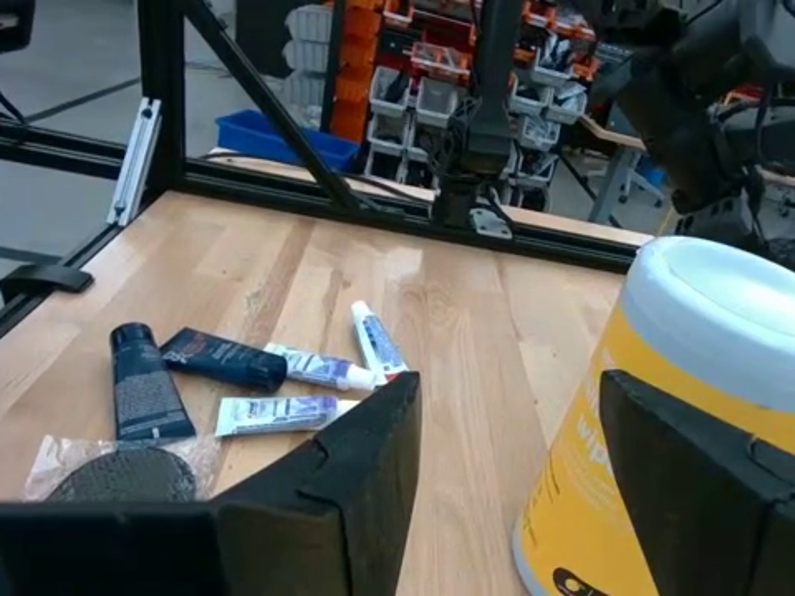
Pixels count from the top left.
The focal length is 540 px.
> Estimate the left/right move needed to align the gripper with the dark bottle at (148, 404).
8.6 inches to the left.
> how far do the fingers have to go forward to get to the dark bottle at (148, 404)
The dark bottle at (148, 404): 8.4 inches.
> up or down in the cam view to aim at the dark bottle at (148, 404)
Down, in its own frame.
